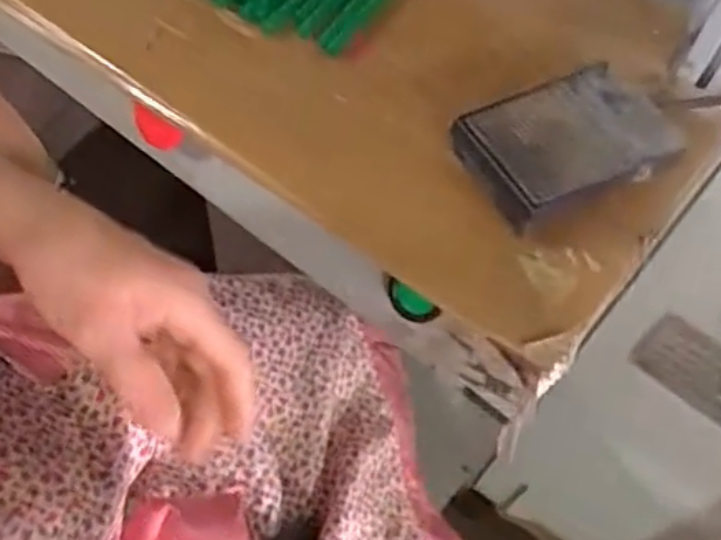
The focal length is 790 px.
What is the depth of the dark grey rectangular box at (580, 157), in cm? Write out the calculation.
Edges: (476, 180), (656, 99)
Real span ~ 10.0 cm
Span in pixels = sqrt((656 - 476)**2 + (180 - 99)**2) = 197 px
Distance from the camera = focal length * real span / span in pixels = 790 * 10.0 / 197 = 40.1 cm
